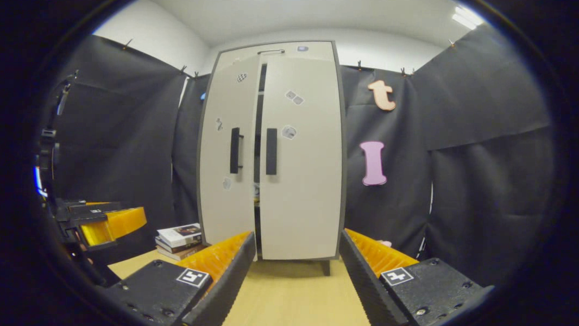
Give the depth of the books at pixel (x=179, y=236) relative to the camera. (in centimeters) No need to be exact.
59 cm
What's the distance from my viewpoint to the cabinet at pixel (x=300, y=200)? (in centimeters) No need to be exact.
53 cm
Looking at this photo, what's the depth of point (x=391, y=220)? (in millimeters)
1005 mm
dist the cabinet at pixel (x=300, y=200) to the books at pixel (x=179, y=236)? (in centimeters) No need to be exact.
57 cm
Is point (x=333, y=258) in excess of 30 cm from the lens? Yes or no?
yes
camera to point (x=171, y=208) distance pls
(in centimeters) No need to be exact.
98 cm
